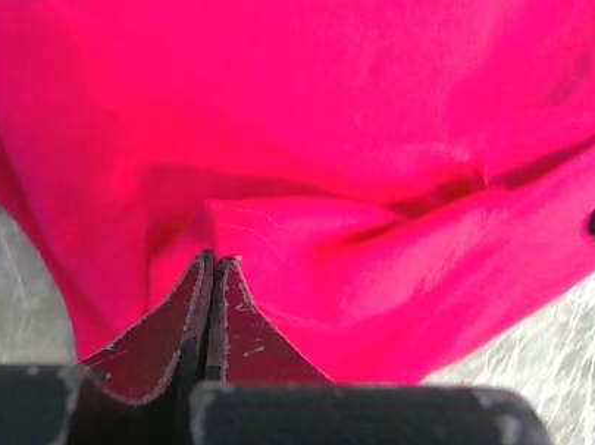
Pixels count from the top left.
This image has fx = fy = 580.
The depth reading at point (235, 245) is 8.8 inches.
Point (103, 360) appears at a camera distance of 3.2 inches.
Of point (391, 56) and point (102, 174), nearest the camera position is point (102, 174).
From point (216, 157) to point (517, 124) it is 7.4 inches.
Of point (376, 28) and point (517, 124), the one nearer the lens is point (376, 28).
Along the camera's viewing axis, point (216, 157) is 8.6 inches out.
